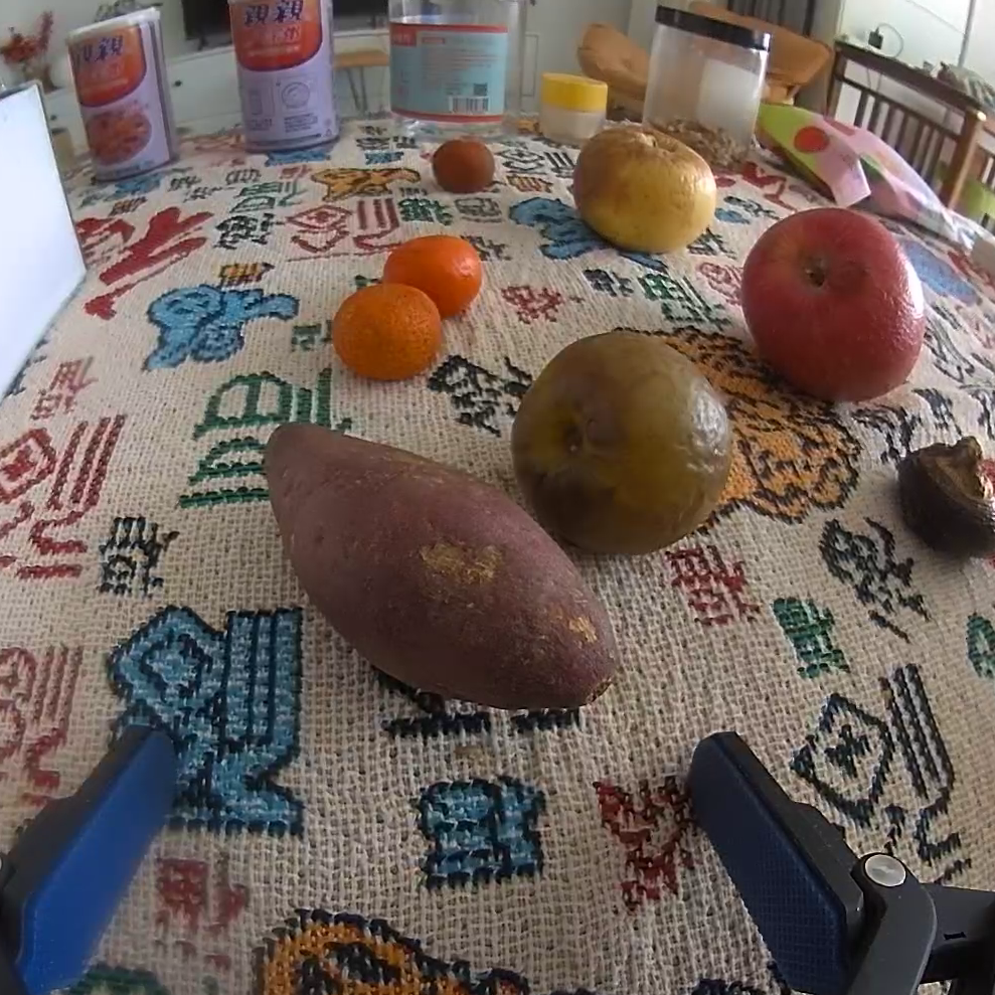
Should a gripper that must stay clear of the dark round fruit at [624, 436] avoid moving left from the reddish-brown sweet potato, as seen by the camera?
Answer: no
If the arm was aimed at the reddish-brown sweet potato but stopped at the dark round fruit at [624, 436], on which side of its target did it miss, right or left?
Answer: right
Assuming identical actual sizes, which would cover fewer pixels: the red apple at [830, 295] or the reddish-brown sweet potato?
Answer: the red apple
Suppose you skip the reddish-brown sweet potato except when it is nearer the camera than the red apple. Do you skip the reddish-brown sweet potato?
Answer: no
